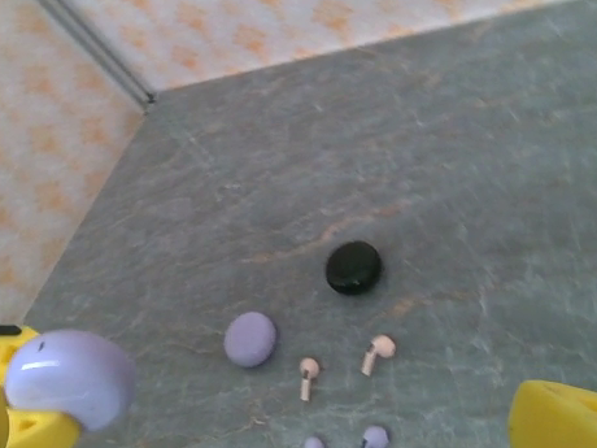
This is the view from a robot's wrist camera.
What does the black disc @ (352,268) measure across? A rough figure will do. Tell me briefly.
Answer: 5 centimeters wide.
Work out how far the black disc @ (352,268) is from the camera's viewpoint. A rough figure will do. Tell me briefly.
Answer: About 43 centimeters.
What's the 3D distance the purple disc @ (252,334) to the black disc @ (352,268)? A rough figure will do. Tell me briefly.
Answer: Close to 10 centimeters.
